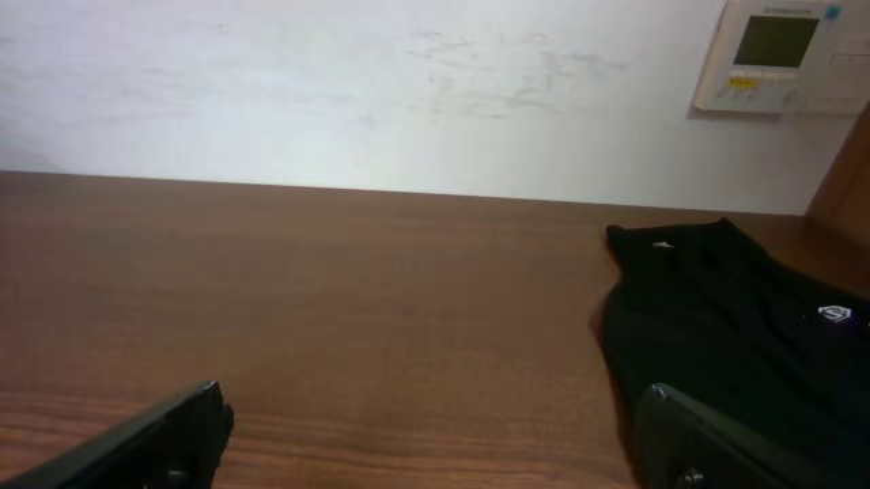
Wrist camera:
[request] Should the hand be moved left or right to match up with the black fabric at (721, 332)?
[reply] right
[request] fingertips to the black fabric, forward component along the gripper's pointing direction only in centimetres?
[reply] about 24.6 centimeters
